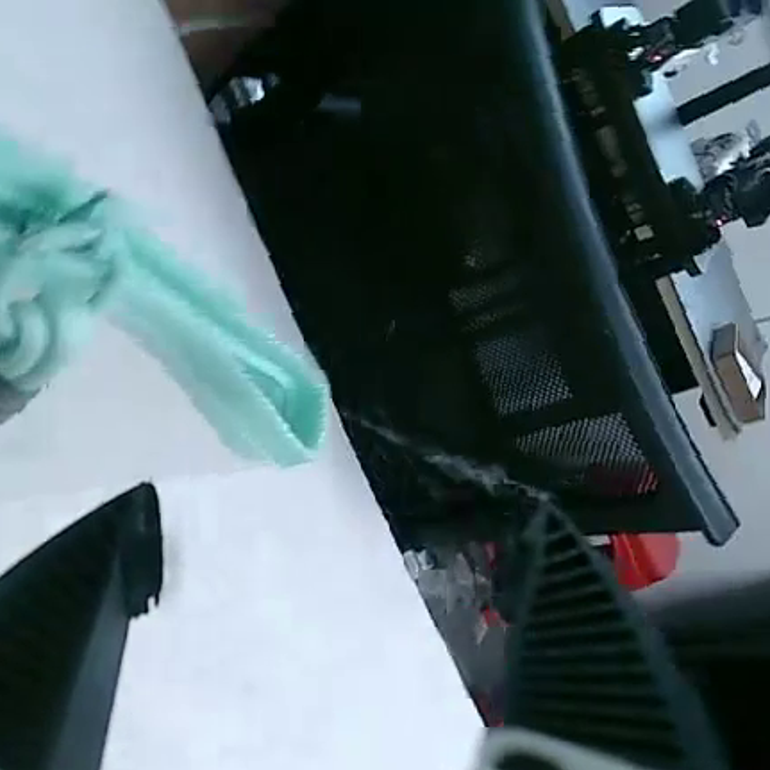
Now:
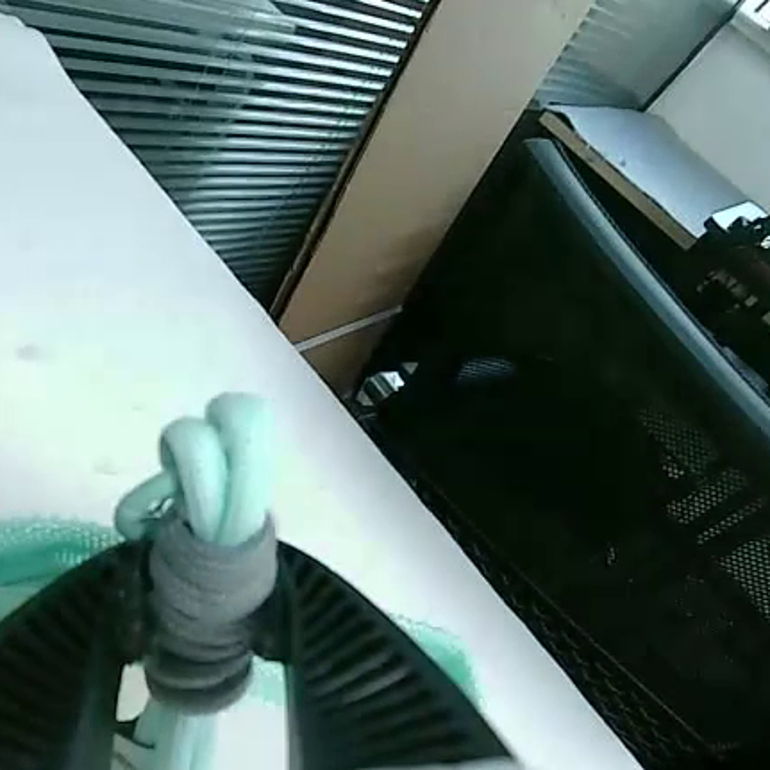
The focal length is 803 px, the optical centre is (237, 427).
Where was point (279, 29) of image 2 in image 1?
out of view
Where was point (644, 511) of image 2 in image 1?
[430, 292]
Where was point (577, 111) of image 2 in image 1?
out of view
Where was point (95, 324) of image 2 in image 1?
out of view
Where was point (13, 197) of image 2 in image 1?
out of view
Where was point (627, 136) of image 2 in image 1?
out of view
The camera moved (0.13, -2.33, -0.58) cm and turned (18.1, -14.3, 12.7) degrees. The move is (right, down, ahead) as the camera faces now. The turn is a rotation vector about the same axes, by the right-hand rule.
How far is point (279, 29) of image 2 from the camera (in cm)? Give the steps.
Same point in image 1: out of view, so can't triangulate
Depth ~ 107.5 cm
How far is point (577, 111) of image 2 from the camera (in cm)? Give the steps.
Same point in image 1: out of view, so can't triangulate
Depth ~ 170.9 cm
